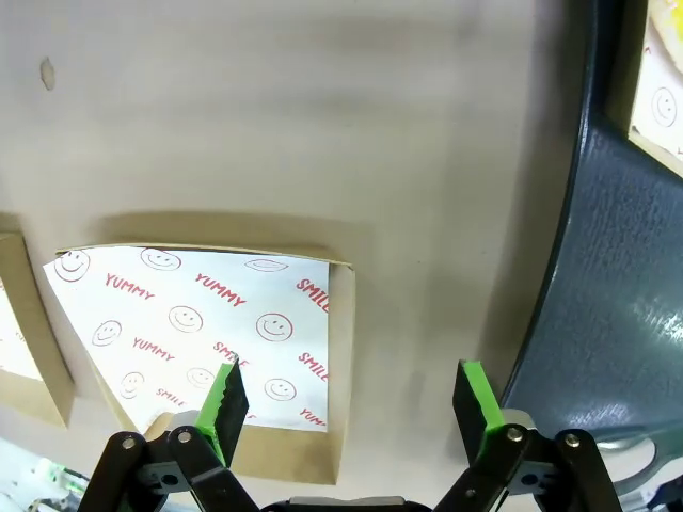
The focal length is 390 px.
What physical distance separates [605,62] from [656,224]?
0.086 metres

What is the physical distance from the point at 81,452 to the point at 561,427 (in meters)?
0.396

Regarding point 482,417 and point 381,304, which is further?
point 381,304

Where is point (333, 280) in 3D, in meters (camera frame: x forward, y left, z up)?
(0.170, 0.004, -0.007)

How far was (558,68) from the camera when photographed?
0.407ft

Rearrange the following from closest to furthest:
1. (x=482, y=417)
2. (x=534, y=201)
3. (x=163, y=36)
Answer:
(x=482, y=417) → (x=163, y=36) → (x=534, y=201)

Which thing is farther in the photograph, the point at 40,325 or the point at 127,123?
the point at 40,325

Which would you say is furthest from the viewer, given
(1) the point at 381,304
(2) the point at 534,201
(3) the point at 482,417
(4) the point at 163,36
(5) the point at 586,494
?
(1) the point at 381,304

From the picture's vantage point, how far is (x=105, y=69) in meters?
0.130

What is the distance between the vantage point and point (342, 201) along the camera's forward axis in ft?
0.509

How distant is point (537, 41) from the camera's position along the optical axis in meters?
0.120

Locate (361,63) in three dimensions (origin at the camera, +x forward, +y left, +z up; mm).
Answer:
(130, -7, 74)

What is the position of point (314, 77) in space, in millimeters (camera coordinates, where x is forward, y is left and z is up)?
(133, 11, 70)

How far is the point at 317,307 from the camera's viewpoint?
0.589 feet

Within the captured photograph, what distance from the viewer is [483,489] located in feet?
0.231

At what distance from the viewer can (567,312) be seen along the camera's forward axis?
16.8 cm

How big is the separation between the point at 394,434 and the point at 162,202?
0.604 feet

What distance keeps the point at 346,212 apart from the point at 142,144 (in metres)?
0.094

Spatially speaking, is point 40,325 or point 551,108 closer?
point 551,108

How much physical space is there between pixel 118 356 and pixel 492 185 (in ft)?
0.649

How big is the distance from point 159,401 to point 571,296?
0.790ft

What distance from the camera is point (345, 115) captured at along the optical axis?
139 mm

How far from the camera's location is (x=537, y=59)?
0.405ft
